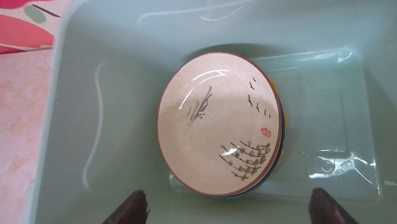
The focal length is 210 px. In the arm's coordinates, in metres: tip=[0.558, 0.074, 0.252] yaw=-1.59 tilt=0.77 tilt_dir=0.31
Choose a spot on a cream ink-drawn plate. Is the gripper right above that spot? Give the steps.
Cream ink-drawn plate: pixel (218, 123)
Where the gripper would land: (266, 163)
Offset right in the picture ≈ -0.068 m
Offset up in the picture ≈ 0.048 m
Picture right, in the arm's axes = (cos(yaw), sin(yaw)) = (cos(-1.59), sin(-1.59)) = (-0.019, -1.000)
Picture up, in the arm's axes = (-sin(yaw), cos(yaw)) = (1.000, -0.019)
Move = offset right × picture right + offset up × picture up = -0.068 × (-0.019, -1.000) + 0.048 × (1.000, -0.019) = (0.049, 0.067) m
Goal = tip + move = (0.558, 0.074) + (0.049, 0.067) = (0.607, 0.141) m
Distance to move = √(0.049² + 0.067²) = 0.083 m
Lined up (within 0.02 m)? 0.083 ≥ 0.02, so no
